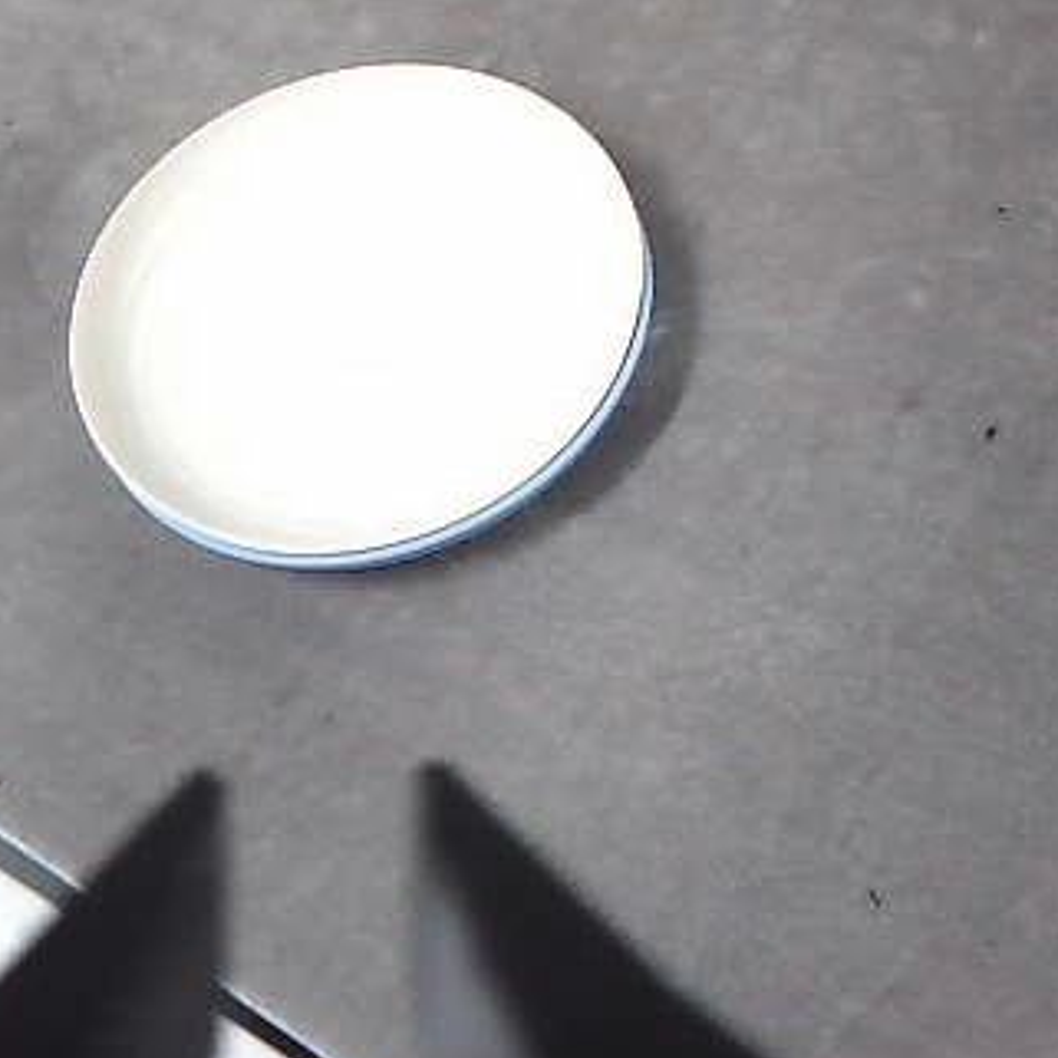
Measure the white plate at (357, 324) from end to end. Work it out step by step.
True size ~ 20.0 cm
Endpoints: (86, 426), (631, 208)
Apparent size = sqrt((631 - 86)**2 + (426 - 208)**2) = 587 px
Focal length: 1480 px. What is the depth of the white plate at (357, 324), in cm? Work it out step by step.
Depth = focal length * true size / apparent size = 1480 * 20.0 / 587 = 50.4 cm
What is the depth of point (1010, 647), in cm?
40.8
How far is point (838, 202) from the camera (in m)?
0.507
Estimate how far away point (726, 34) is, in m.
0.567
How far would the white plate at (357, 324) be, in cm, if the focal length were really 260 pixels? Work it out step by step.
Depth = focal length * true size / apparent size = 260 * 20.0 / 587 = 8.9 cm
